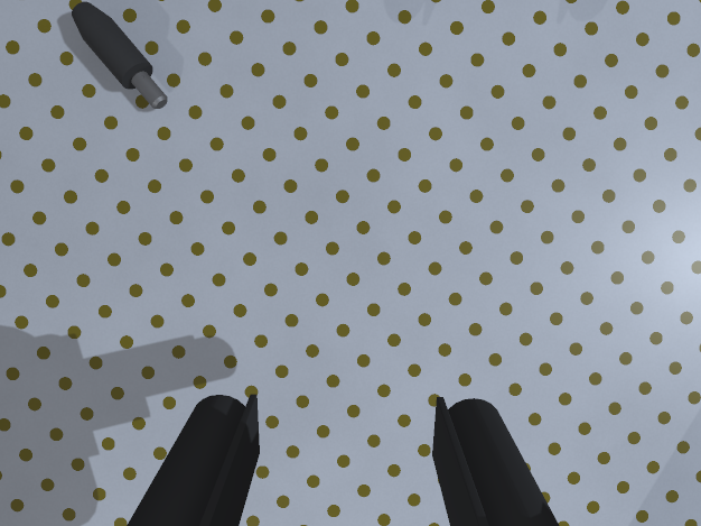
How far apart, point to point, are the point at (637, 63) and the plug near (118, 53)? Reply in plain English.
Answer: Close to 16.1 cm.
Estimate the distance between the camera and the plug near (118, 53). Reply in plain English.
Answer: 13.0 cm, roughly.
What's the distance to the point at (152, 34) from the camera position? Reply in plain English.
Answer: It's about 14.0 cm away.
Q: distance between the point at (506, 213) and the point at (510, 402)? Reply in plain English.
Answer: Approximately 6.2 cm.
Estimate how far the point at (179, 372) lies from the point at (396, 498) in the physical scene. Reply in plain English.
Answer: About 8.3 cm apart.
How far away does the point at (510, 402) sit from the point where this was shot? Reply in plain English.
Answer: Somewhere near 14.7 cm.
